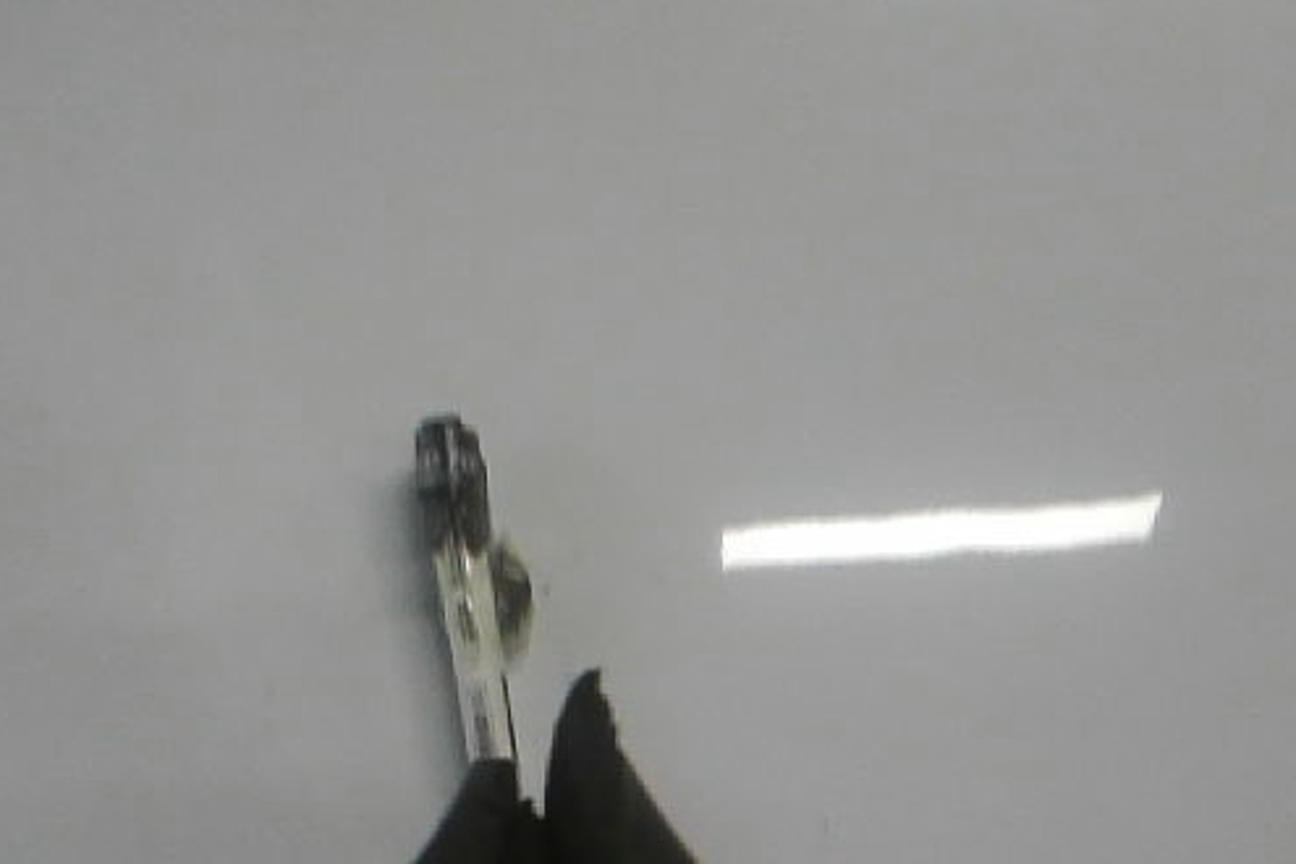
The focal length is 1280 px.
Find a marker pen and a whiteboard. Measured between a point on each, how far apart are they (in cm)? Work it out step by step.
Marker pen: pixel (472, 593), depth ~ 38.1 cm
Whiteboard: pixel (82, 325), depth ~ 41.5 cm
Offset across the image ~ 15.3 cm
Depth offset = 41.5 - 38.1 = 3.4 cm
Distance = sqrt(offset across the image**2 + depth offset**2) = sqrt(15.3**2 + 3.4**2) = 15.7 cm
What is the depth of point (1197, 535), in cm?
38.8
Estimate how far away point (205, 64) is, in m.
0.416
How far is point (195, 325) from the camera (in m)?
0.412
